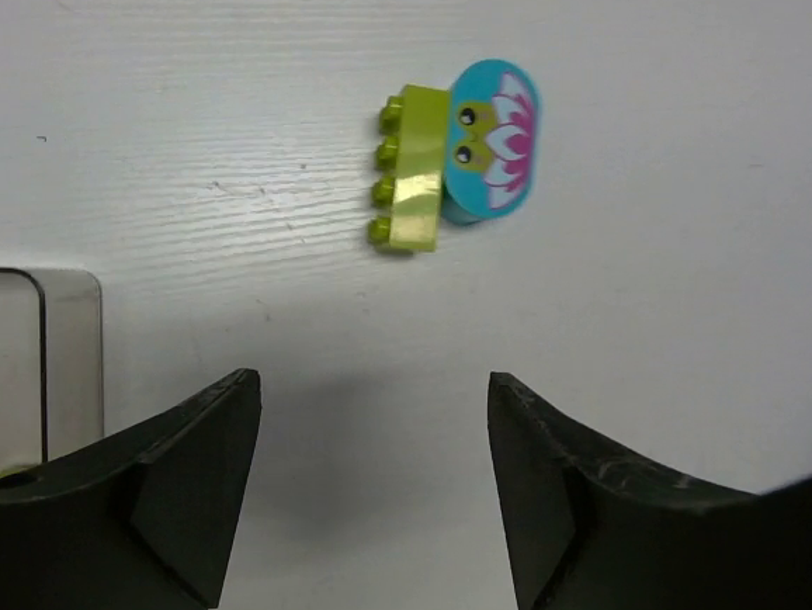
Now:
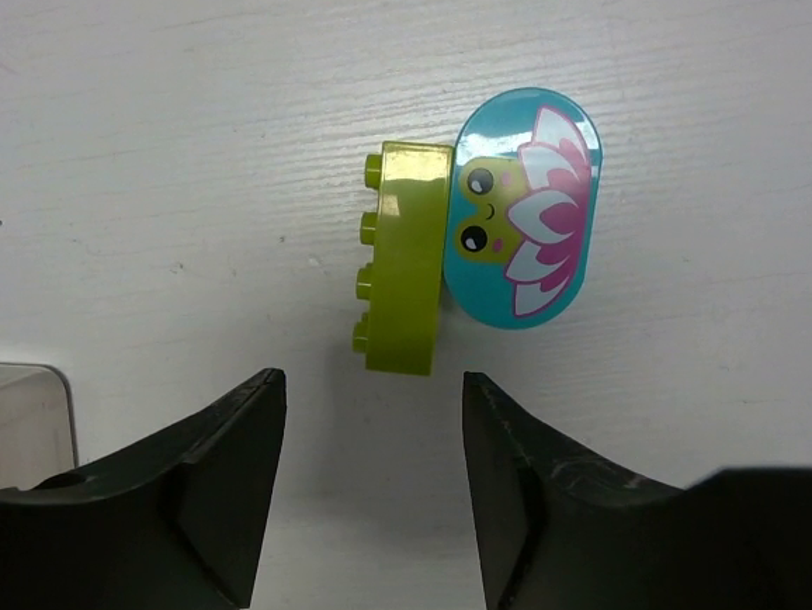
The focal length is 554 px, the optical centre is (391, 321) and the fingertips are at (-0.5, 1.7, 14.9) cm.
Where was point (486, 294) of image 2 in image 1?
[472, 192]
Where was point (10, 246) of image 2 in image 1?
[53, 161]
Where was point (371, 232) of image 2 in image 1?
[394, 149]
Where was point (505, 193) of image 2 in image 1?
[483, 125]
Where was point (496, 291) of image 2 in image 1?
[478, 190]
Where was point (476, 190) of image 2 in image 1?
[465, 122]
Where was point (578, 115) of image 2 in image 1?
[526, 80]
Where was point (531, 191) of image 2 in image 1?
[499, 125]
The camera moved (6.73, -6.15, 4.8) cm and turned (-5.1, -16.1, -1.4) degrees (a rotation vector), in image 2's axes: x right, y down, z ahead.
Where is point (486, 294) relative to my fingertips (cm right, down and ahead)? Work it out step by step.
In image 1: (472, 192)
Lens distortion: small
With the camera's turn undone = (472, 192) rotated by (5.1, 16.1, 1.4) degrees = (652, 129)
Parallax in x = 652 - 486 = 166 px
Pixels from centre = 652 - 391 = 261 px
Depth = (focal length * move right - pixels from centre * move ahead) / parallax = (554 * 6.73 - 261 * 4.8) / 166 = (3728.42 - 1252.8) / 166 = 2475.62 / 166 = 14.9 cm
Right of the camera = (x - centre x) * depth / focal length = (486 - 391) * 14.9 / 554 = 2.6 cm
Down from the camera = (y - centre y) * depth / focal length = (294 - 321) * 14.9 / 554 = -0.7 cm
Offset = (right, down, depth) - fingertips = (2.6, -0.7, 14.9) - (-0.5, 1.7, 14.9) = (3.1, -2.4, 0.0) cm
Between the fingers? no
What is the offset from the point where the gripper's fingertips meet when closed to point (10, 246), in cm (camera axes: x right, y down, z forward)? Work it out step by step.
In image 1: (53, 161)
Lens distortion: small
With the camera's turn undone = (53, 161) rotated by (5.1, 16.1, 1.4) degrees = (237, 122)
Parallax in x = 237 - 10 = 227 px
Pixels from centre = 237 - 391 = -154 px
Depth = (focal length * move right - pixels from centre * move ahead) / parallax = (554 * 6.73 - (-154) * 4.8) / 227 = (3728.42 - (-739.2)) / 227 = 4467.62 / 227 = 19.7 cm
Right of the camera ≈ -13.7 cm
Down from the camera ≈ -2.7 cm
Offset = (right, down, depth) - fingertips = (-13.7, -2.7, 19.7) - (-0.5, 1.7, 14.9) = (-13.2, -4.4, 4.8) cm
Between the fingers? no
